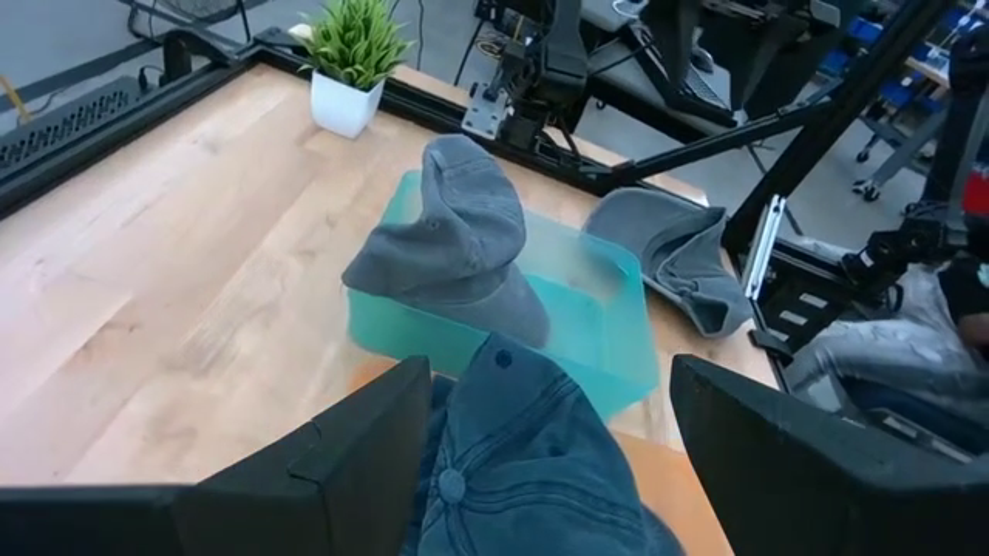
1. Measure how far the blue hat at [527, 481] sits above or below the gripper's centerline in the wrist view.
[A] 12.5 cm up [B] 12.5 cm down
B
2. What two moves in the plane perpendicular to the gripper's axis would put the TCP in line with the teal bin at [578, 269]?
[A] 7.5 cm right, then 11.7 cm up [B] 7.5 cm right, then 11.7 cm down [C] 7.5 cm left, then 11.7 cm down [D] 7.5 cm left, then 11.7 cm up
B
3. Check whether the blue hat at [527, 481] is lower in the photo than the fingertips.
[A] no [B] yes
B
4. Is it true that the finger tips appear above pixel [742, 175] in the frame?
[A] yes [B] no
B
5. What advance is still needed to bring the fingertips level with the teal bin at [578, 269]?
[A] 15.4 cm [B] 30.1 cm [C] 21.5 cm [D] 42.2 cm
D
